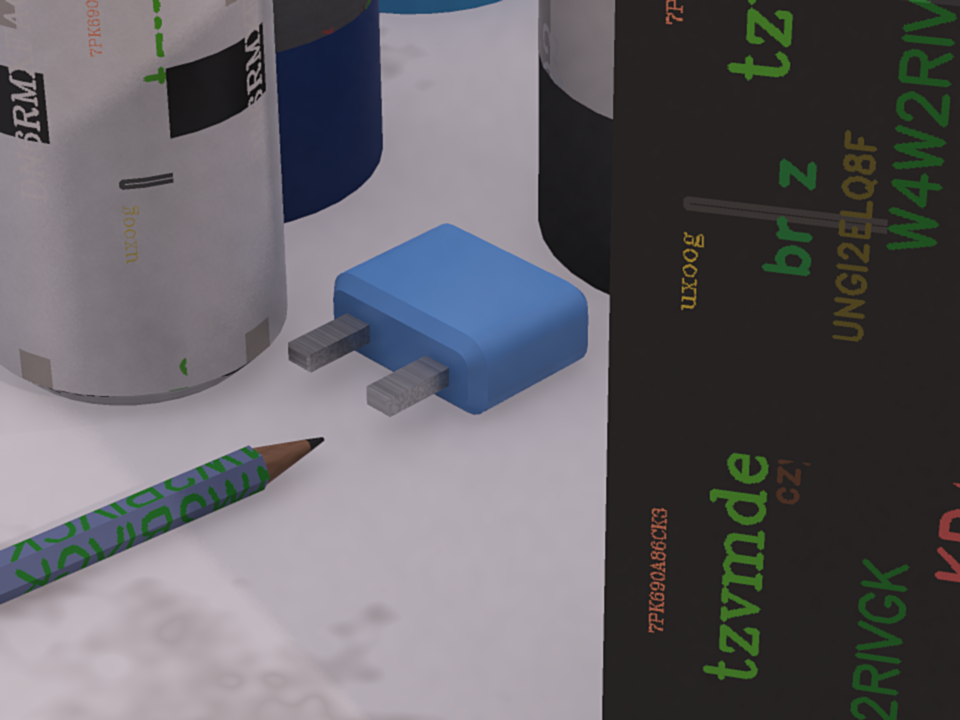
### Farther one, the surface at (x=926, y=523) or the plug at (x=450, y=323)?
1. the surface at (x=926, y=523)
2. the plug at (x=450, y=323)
2

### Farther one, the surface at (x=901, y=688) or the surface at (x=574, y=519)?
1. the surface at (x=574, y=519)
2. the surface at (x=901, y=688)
1

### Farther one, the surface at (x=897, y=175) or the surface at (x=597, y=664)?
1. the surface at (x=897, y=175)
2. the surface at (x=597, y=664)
2

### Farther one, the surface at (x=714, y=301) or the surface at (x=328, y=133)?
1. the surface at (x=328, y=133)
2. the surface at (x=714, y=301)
1

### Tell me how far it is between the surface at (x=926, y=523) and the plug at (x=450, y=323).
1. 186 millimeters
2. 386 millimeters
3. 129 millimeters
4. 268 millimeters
1

